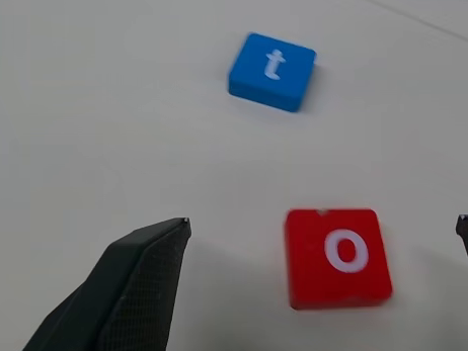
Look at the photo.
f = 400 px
Q: Quick check: width of the blue tile?
A: Looks like 3.2 cm.
Q: How far from the camera would you say the blue tile is?
A: About 17.0 cm.
